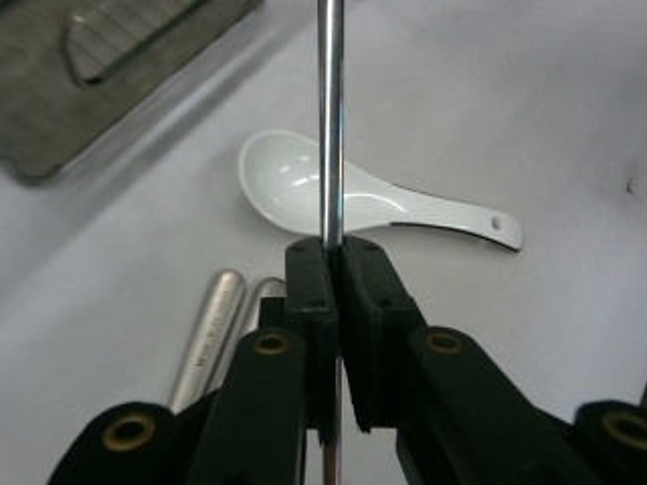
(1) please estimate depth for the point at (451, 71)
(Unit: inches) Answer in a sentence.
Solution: The depth of the point at (451, 71) is 9.3 inches.
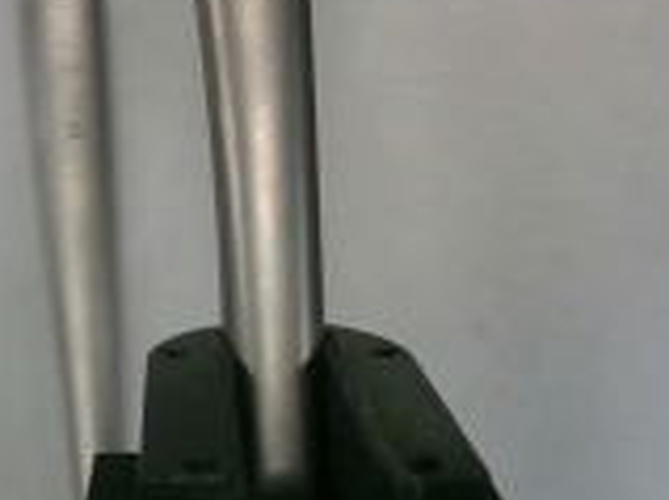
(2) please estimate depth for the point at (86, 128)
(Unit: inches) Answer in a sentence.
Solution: The depth of the point at (86, 128) is 5.8 inches.
